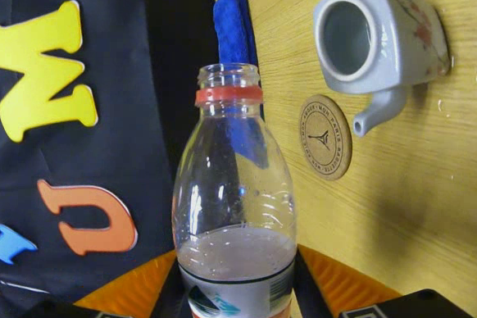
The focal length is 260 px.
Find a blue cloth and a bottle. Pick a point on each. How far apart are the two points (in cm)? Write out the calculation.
Blue cloth: at (246, 127), depth ~ 10.0 cm
Bottle: at (231, 195), depth ~ 9.3 cm
Difference in the image plane ~ 2.9 cm
Depth difference = 10.0 - 9.3 = 0.7 cm
Distance = sqrt(difference in the image plane**2 + depth difference**2) = sqrt(2.9**2 + 0.7**2) = 3.0 cm
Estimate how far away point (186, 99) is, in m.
0.583
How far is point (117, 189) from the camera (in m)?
0.617
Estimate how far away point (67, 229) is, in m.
0.625
